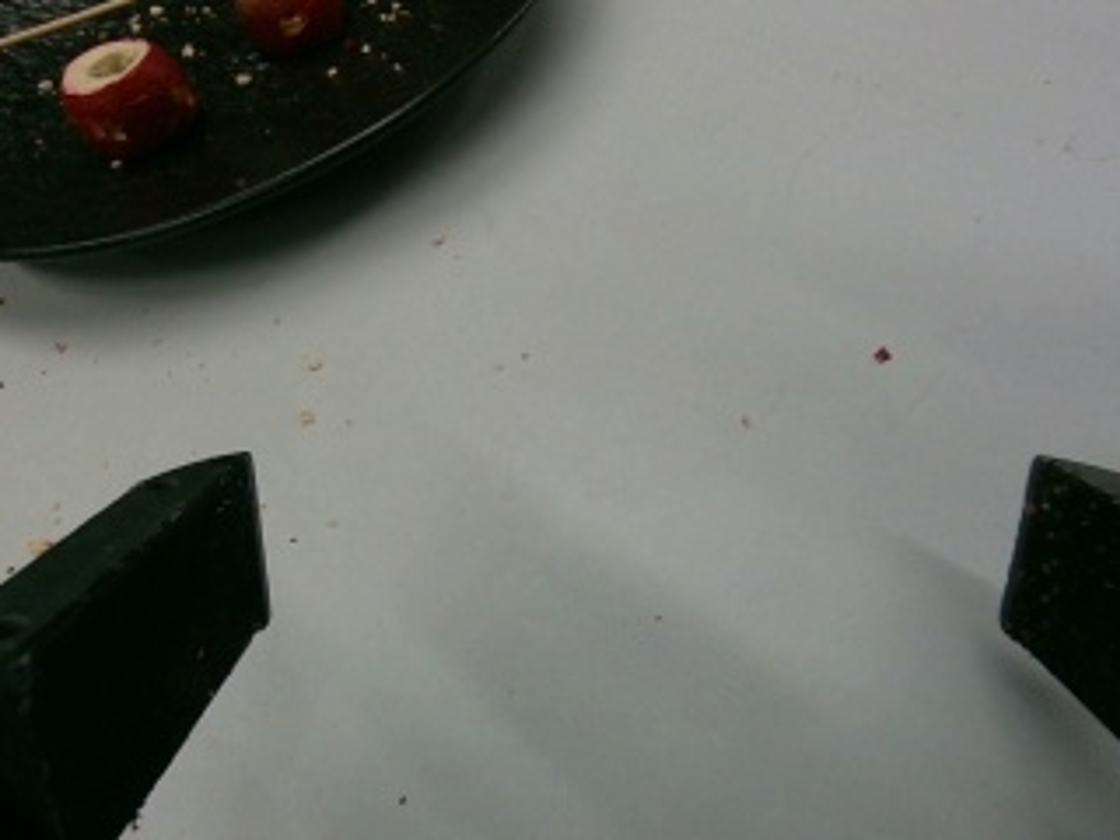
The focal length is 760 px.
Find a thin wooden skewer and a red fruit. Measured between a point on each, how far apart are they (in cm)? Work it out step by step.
Thin wooden skewer: pixel (8, 40), depth ≈ 24.3 cm
Red fruit: pixel (127, 96), depth ≈ 18.5 cm
Difference across the image ≈ 8.3 cm
Depth difference = 24.3 − 18.5 = 5.8 cm
Straight-line distance = √(difference across the image² + depth difference²) = √(8.3² + 5.8²) = 10.1 cm
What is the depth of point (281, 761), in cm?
11.2
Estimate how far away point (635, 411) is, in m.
0.13
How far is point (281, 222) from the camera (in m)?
0.19
